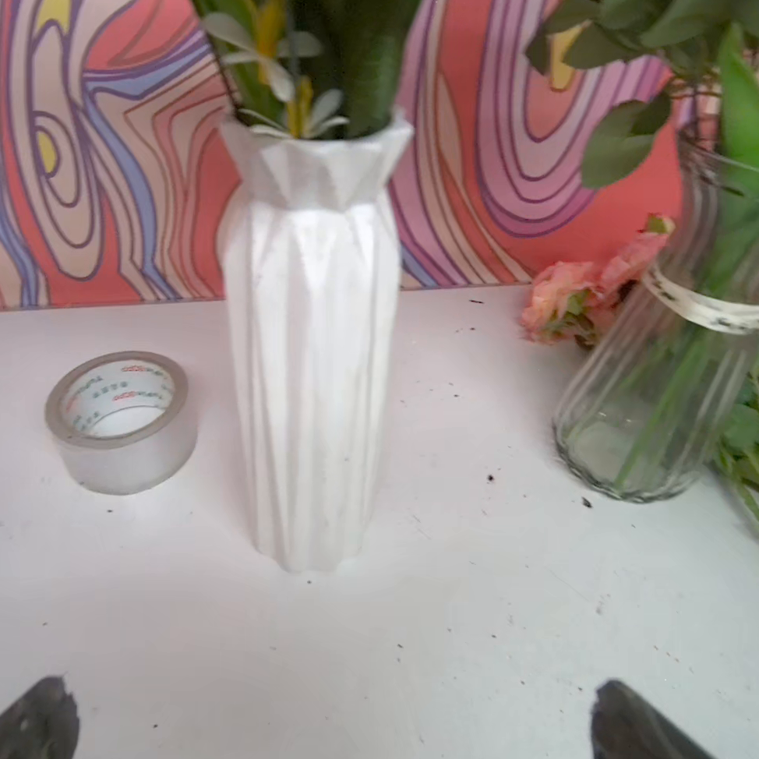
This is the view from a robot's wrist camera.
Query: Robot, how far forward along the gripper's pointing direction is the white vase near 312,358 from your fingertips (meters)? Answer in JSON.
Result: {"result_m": 0.143}
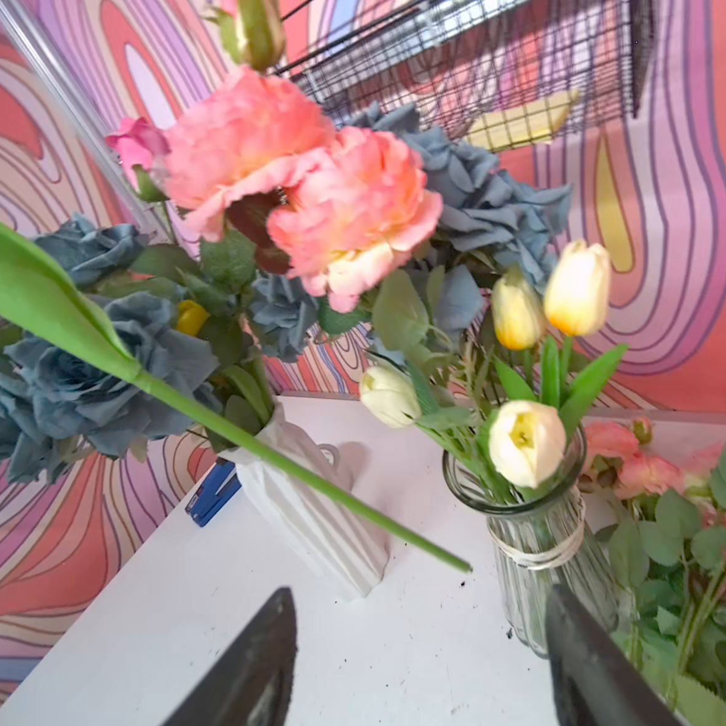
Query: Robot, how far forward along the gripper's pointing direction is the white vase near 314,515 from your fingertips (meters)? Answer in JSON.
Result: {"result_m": 0.247}
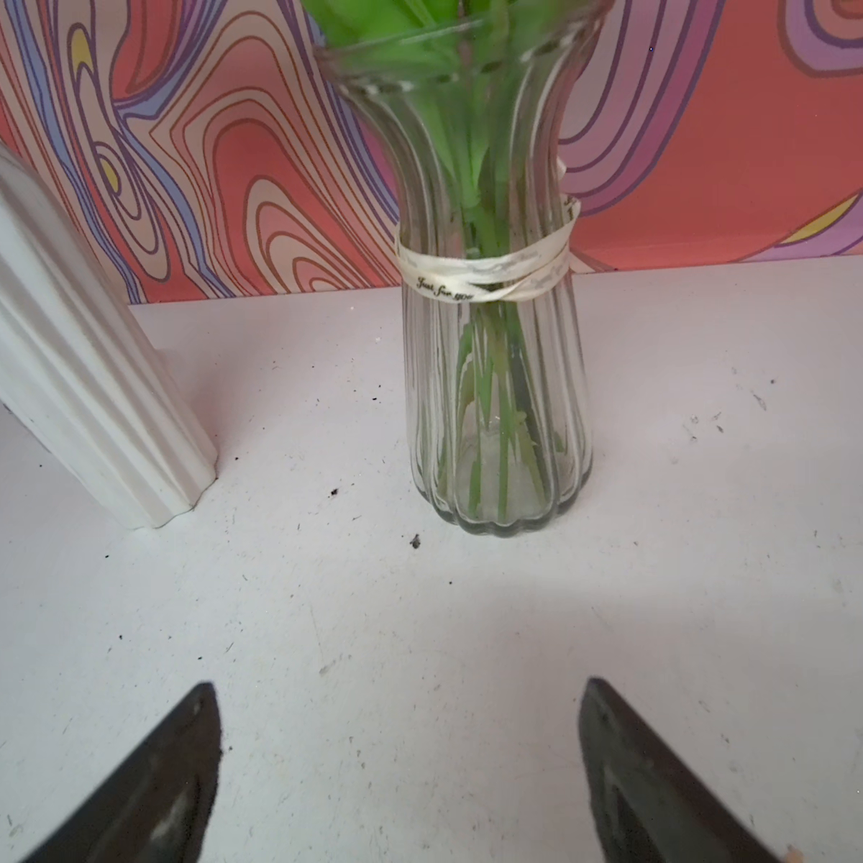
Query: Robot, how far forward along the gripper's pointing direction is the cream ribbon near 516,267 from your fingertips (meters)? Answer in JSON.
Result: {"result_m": 0.125}
